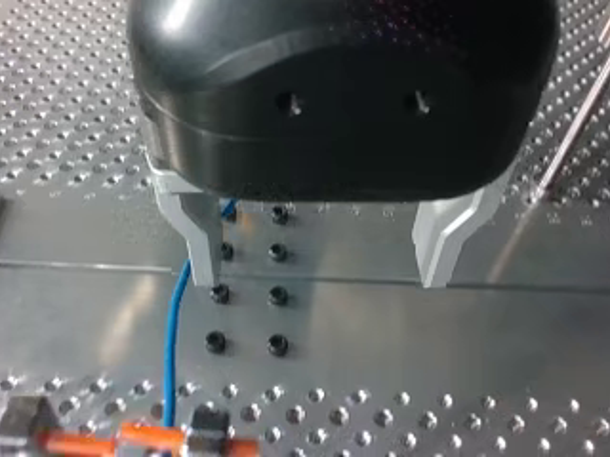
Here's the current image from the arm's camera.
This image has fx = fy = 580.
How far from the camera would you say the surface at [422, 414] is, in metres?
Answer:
around 0.266 metres
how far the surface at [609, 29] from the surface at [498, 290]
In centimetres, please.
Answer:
around 14.0 centimetres
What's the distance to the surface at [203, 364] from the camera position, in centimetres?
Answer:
around 27.2 centimetres
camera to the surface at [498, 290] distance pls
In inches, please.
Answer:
around 12.6 inches
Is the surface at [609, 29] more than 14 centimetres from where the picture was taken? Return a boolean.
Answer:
true
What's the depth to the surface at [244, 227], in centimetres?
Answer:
around 33.5 centimetres
